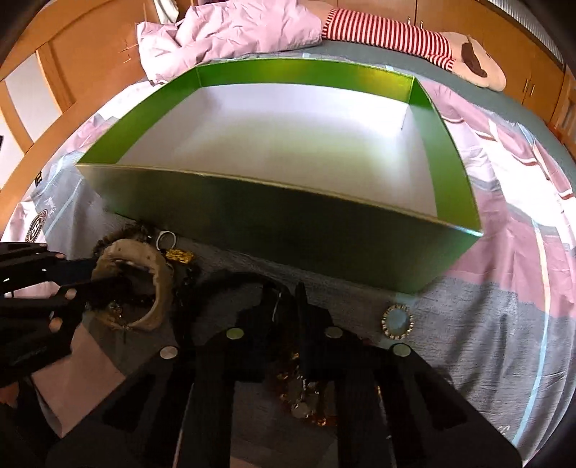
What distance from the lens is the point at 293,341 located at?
0.110 metres

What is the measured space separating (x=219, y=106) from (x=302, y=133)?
0.455ft

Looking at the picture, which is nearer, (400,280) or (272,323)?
(272,323)

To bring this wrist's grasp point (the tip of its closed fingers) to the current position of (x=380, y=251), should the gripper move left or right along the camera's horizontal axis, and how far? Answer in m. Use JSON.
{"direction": "right", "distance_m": 0.043}

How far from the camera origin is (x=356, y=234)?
0.089 meters

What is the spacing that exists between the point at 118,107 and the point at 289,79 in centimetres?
44.0

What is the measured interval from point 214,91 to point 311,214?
0.265m

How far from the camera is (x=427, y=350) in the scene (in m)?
0.101

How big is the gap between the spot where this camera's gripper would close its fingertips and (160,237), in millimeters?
111

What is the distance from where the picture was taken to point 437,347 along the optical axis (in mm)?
101

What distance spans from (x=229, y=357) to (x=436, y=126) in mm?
181

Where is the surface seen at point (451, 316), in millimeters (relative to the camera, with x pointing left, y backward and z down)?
(-112, -109, 54)

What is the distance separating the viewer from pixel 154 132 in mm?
200

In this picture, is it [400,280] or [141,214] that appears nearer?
[400,280]

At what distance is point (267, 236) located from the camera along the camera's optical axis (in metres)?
0.115

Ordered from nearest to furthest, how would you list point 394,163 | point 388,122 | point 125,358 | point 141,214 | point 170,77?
point 125,358 < point 141,214 < point 394,163 < point 388,122 < point 170,77

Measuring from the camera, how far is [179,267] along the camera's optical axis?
0.478 feet

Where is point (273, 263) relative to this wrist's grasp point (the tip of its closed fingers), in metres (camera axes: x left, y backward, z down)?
(0.008, -0.012, -0.018)

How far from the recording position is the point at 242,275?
0.139 m

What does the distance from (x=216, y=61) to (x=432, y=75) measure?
1.952ft

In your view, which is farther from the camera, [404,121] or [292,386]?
[404,121]

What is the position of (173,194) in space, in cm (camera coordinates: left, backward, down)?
(5.9, -10.8, -2.2)

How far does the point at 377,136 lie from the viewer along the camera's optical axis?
0.209 meters

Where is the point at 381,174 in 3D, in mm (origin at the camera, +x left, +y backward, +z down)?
(-86, -177, -53)

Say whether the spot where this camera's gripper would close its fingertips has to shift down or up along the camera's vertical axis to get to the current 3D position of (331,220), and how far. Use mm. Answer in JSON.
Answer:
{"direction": "up", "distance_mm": 42}

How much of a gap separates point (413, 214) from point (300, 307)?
6.2 cm

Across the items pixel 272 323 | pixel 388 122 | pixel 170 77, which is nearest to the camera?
pixel 272 323
